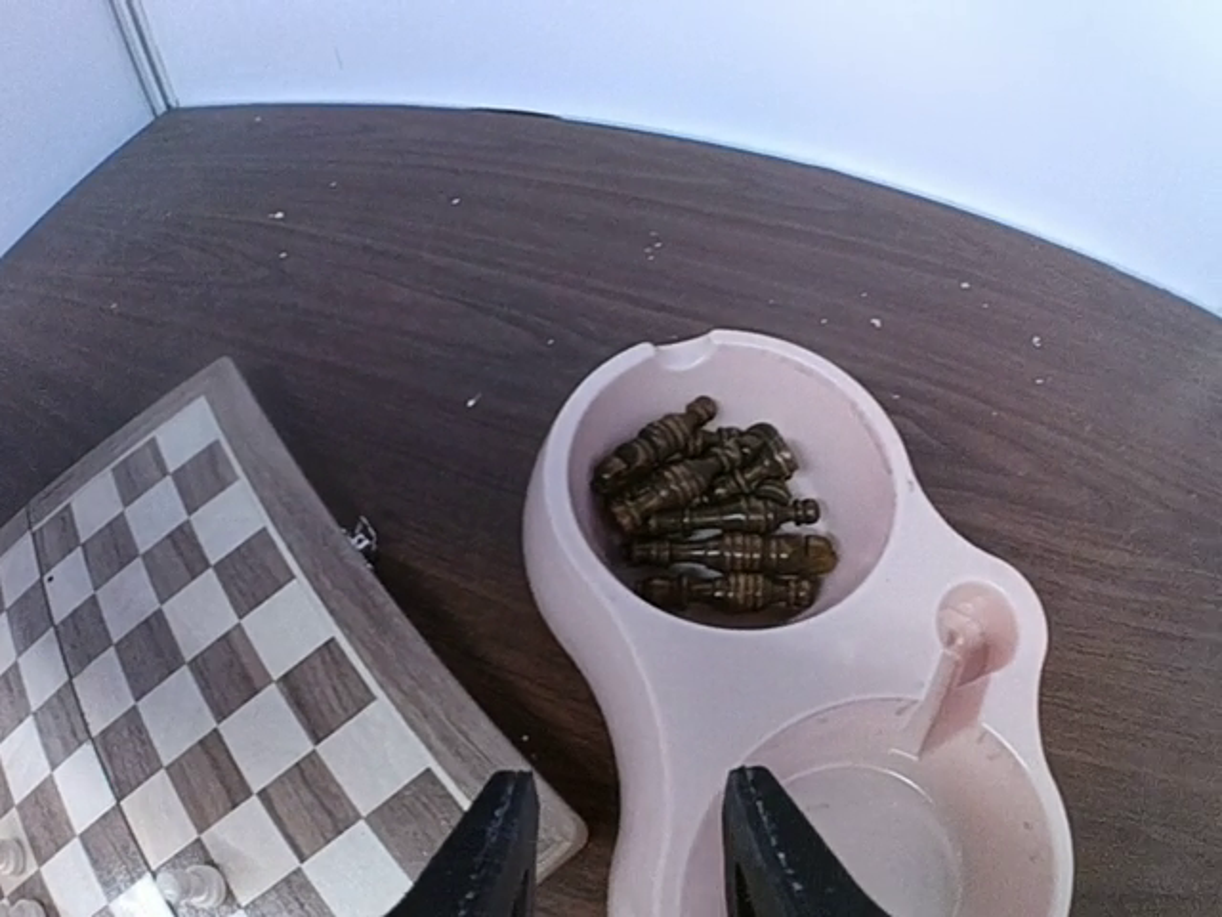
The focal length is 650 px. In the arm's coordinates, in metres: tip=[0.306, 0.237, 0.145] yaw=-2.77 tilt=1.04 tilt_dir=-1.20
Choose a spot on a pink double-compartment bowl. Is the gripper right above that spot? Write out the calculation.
Pink double-compartment bowl: pixel (884, 705)
Where the gripper would land: (635, 827)
Error right in the picture ≈ 0.080 m
Error up in the picture ≈ 0.032 m
Picture right, in the arm's axes = (cos(yaw), sin(yaw)) = (cos(-2.77), sin(-2.77)) = (-0.932, -0.363)
Picture up, in the arm's axes = (-sin(yaw), cos(yaw)) = (0.363, -0.932)
Move = error right × picture right + error up × picture up = 0.080 × (-0.932, -0.363) + 0.032 × (0.363, -0.932) = (-0.063, -0.059) m
Target = tip + move = (0.306, 0.237) + (-0.063, -0.059) = (0.243, 0.178) m
Length of the move = √((-0.063)² + (-0.059)²) = 0.086 m
Lined up (within 0.02 m)? 0.086 ≥ 0.02, so no
